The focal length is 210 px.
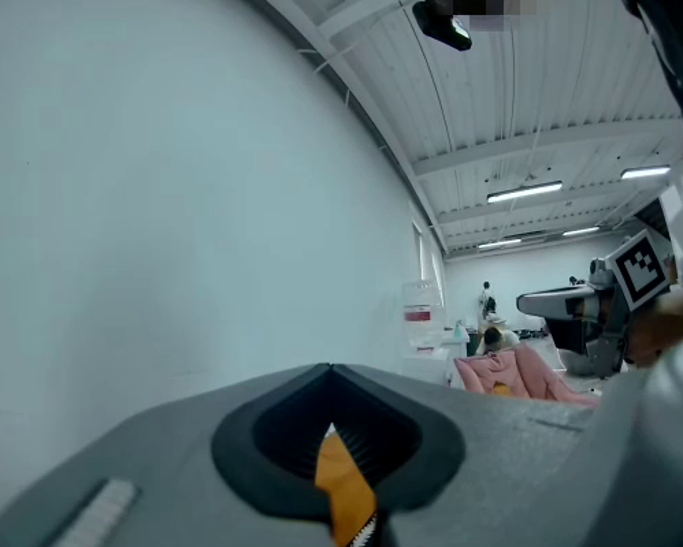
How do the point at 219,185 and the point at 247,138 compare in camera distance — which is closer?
the point at 219,185

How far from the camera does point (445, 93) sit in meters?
1.313

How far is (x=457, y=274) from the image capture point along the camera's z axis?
5.153 metres

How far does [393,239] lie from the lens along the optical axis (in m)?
1.749

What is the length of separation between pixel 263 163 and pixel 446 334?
227.4 cm

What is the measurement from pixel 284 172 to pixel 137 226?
1.752 ft

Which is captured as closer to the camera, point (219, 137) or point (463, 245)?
point (219, 137)

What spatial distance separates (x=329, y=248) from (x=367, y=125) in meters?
1.476

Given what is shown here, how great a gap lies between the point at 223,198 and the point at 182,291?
0.274 metres

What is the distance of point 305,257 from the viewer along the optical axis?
2.496ft

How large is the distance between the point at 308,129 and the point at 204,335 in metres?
0.990

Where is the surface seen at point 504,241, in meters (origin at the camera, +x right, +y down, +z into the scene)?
(3.915, -0.718, 4.266)

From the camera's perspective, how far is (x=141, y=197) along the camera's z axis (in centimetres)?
31.5

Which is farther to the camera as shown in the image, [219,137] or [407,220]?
[407,220]

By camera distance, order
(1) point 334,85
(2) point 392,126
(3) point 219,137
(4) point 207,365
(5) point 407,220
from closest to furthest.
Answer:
(4) point 207,365 < (3) point 219,137 < (1) point 334,85 < (2) point 392,126 < (5) point 407,220

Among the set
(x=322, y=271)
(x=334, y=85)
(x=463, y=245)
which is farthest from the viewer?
(x=463, y=245)

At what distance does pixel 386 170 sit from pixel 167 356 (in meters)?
2.161

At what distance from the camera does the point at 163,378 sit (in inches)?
12.63

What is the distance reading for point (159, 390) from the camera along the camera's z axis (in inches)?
12.09

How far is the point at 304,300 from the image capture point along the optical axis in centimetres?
73.0

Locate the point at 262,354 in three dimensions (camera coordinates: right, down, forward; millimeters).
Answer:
(-223, 235, 545)

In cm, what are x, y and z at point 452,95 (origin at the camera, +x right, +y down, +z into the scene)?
(99.1, -151.8, 131.8)

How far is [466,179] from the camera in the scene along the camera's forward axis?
101.96 inches
